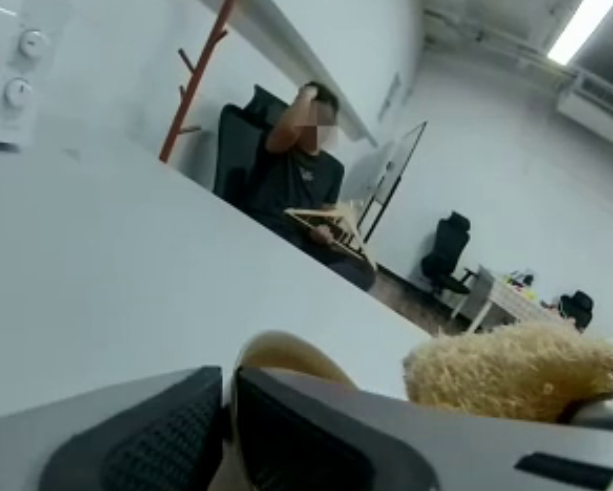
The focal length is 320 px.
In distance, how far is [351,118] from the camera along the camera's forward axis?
9.486ft

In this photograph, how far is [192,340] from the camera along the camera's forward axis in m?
0.252

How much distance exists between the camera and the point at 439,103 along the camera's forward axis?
397.9 centimetres

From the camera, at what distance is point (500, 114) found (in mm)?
3758

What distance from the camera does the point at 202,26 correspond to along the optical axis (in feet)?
3.404

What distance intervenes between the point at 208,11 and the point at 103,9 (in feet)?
1.558

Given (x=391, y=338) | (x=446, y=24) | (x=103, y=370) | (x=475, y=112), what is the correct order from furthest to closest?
(x=475, y=112)
(x=446, y=24)
(x=391, y=338)
(x=103, y=370)

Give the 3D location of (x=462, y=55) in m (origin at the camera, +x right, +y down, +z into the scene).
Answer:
(2.209, -2.447, 3.786)

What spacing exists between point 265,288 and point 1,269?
1.000ft

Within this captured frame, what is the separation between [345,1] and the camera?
162.2 cm

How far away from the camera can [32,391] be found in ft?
0.424

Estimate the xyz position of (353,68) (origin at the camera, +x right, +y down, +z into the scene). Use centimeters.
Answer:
(40.2, -131.6, 221.1)

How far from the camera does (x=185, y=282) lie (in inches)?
12.91

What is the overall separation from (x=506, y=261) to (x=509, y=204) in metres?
0.703

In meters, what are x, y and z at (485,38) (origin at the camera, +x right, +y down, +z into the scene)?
(2.249, -2.339, 3.226)

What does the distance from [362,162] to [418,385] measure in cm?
423.3

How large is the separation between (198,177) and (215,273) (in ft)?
4.273

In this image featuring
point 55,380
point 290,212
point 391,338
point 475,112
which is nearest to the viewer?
point 55,380

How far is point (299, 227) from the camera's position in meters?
1.352

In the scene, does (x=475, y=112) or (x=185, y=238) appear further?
(x=475, y=112)

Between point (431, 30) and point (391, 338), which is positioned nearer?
point (391, 338)

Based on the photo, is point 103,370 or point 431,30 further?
point 431,30

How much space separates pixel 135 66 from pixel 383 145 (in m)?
3.832
